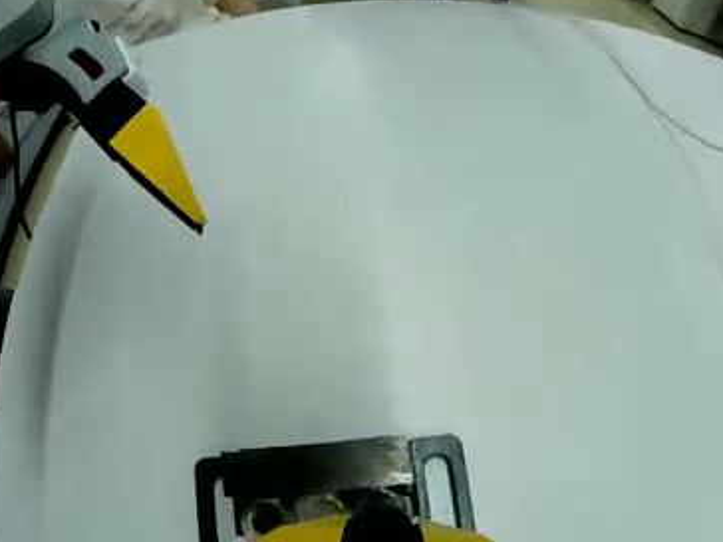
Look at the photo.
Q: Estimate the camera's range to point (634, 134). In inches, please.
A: It's 12.5 in away.
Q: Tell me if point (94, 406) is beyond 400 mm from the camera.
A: nope
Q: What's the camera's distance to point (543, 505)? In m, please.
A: That's 0.174 m.
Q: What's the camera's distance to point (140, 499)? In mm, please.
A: About 179 mm.
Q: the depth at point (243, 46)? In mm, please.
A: Its depth is about 400 mm.
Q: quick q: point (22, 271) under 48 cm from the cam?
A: yep
